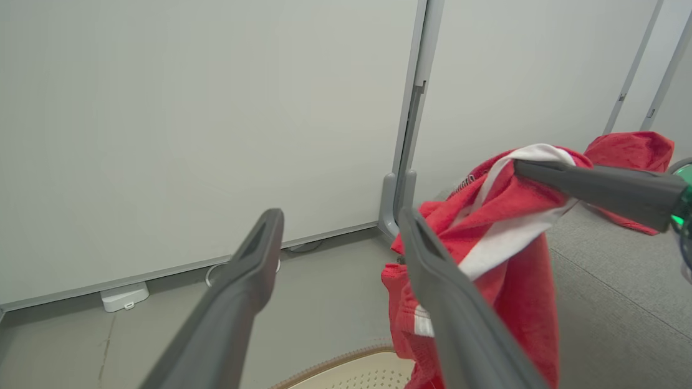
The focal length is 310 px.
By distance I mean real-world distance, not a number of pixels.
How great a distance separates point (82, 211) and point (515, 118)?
1.220 metres

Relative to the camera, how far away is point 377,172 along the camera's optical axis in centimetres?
88.8

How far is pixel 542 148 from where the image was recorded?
0.174 m

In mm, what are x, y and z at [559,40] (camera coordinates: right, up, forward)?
(685, 494, 947)

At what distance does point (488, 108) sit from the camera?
0.960m

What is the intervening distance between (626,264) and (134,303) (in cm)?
95.5

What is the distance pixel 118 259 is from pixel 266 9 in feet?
2.015

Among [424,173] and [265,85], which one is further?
[424,173]

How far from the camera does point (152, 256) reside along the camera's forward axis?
0.694 meters

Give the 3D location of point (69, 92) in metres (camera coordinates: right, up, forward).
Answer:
(-0.469, 0.173, 0.506)

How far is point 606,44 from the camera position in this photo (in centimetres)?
105.2

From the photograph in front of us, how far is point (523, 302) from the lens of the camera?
0.667ft

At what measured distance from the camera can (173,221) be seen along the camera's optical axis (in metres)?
0.682

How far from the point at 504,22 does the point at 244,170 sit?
0.807m

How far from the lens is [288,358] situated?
2.062 ft

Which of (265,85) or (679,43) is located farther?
(679,43)

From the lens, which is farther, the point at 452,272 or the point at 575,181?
the point at 575,181

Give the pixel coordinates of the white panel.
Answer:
(169, 106)
